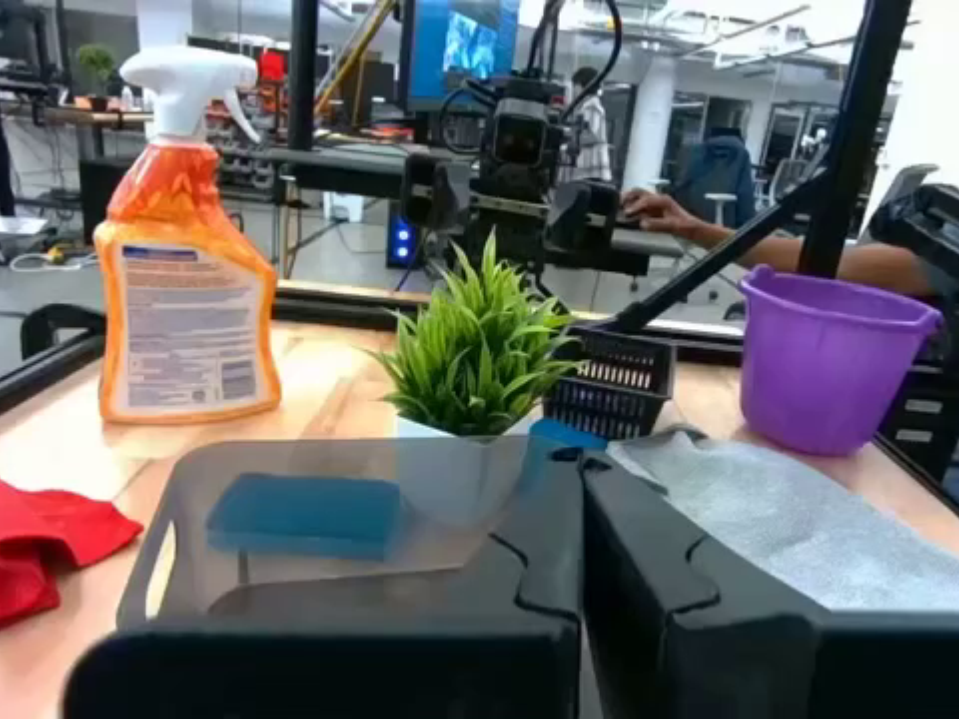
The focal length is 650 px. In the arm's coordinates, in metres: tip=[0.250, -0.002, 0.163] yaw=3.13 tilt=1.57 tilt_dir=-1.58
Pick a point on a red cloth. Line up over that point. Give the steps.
Red cloth: pixel (6, 530)
Going straight down, the gripper lands: below the image
Error right in the image ≈ -0.240 m
Error up in the image ≈ 0.161 m
Image right, in the arm's axes = (cos(yaw), sin(yaw)) = (cos(3.13), sin(3.13)) = (-1.000, 0.012)
Image up, in the arm's axes = (-sin(yaw), cos(yaw)) = (-0.012, -1.000)
Move = error right × image right + error up × image up = -0.240 × (-1.000, 0.012) + 0.161 × (-0.012, -1.000) = (0.238, -0.164) m
Goal = tip + move = (0.250, -0.002) + (0.238, -0.164) = (0.488, -0.166) m
Length of the move = √(0.238² + (-0.164)²) = 0.289 m
Lined up before the move (within 0.02 m)? 0.289 ≥ 0.02, so no
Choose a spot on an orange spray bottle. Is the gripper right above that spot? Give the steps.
Orange spray bottle: pixel (188, 276)
Going straight down, the gripper lands: below the image
Error right in the image ≈ -0.238 m
Error up in the image ≈ 0.351 m
Image right, in the arm's axes = (cos(yaw), sin(yaw)) = (cos(3.13), sin(3.13)) = (-1.000, 0.012)
Image up, in the arm's axes = (-sin(yaw), cos(yaw)) = (-0.012, -1.000)
Move = error right × image right + error up × image up = -0.238 × (-1.000, 0.012) + 0.351 × (-0.012, -1.000) = (0.234, -0.354) m
Goal = tip + move = (0.250, -0.002) + (0.234, -0.354) = (0.484, -0.356) m
Length of the move = √(0.234² + (-0.354)²) = 0.424 m
Lined up (within 0.02 m)? 0.424 ≥ 0.02, so no
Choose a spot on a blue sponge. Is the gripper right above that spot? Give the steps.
Blue sponge: pixel (308, 516)
Going straight down, the gripper lands: below the image
Error right in the image ≈ -0.102 m
Error up in the image ≈ 0.184 m
Image right, in the arm's axes = (cos(yaw), sin(yaw)) = (cos(3.13), sin(3.13)) = (-1.000, 0.012)
Image up, in the arm's axes = (-sin(yaw), cos(yaw)) = (-0.012, -1.000)
Move = error right × image right + error up × image up = -0.102 × (-1.000, 0.012) + 0.184 × (-0.012, -1.000) = (0.100, -0.185) m
Goal = tip + move = (0.250, -0.002) + (0.100, -0.185) = (0.350, -0.187) m
Length of the move = √(0.100² + (-0.185)²) = 0.210 m
Lined up (within 0.02 m)? 0.210 ≥ 0.02, so no
